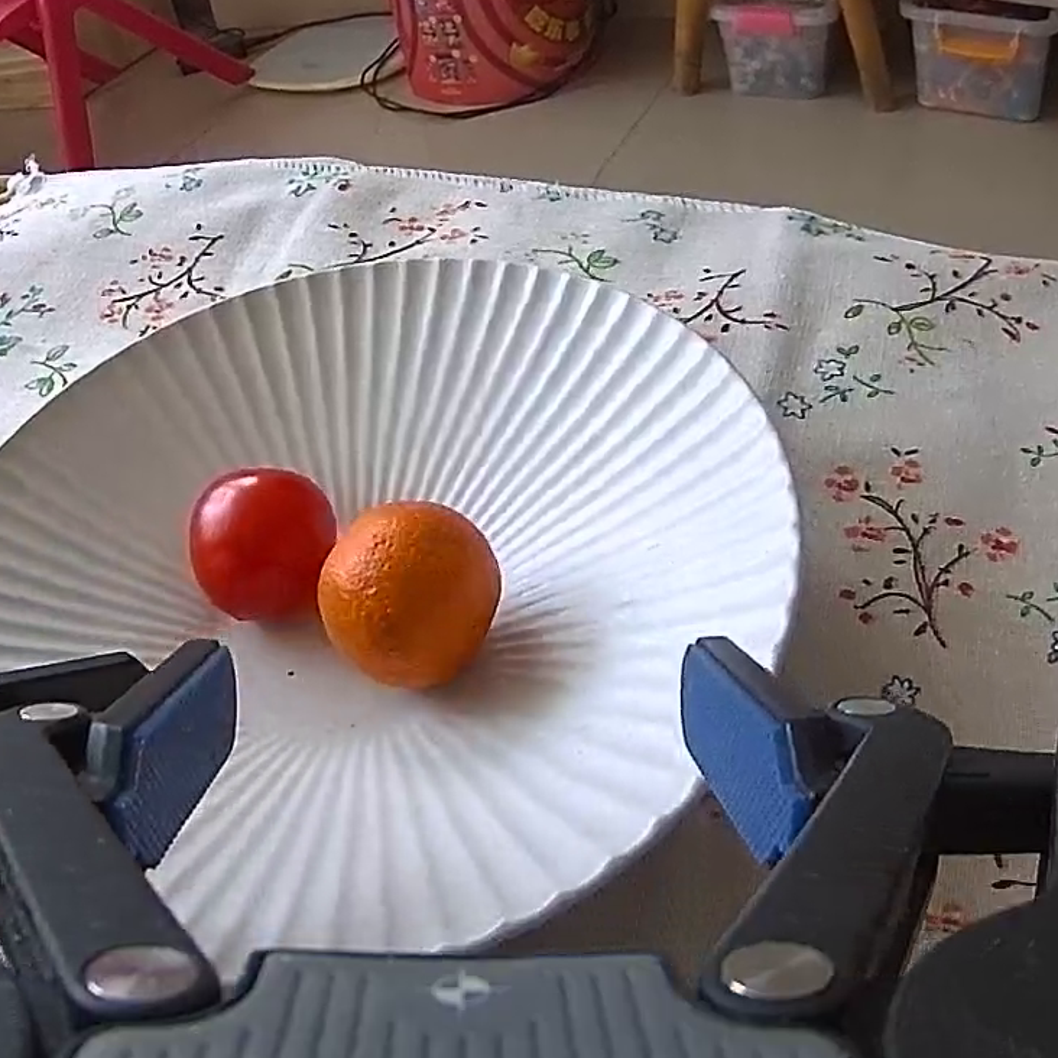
What's the actual width across the small orange near column 412, row 584?
A) 3.8 cm
B) 7.8 cm
A
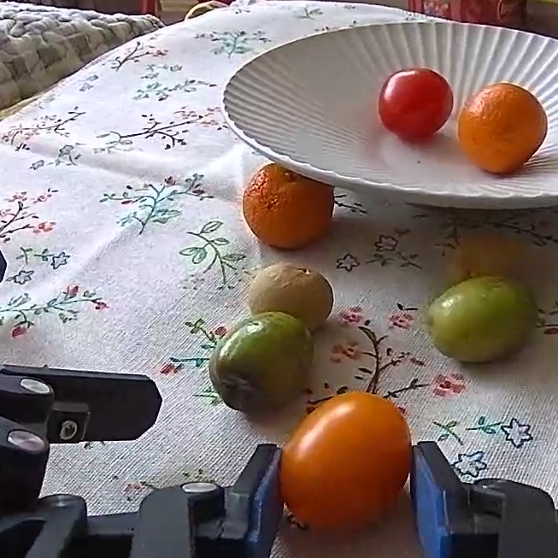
What's the actual width across the green fruit near column 480, row 318?
A) 3.4 cm
B) 6.6 cm
C) 12.7 cm
D) 24.4 cm
A
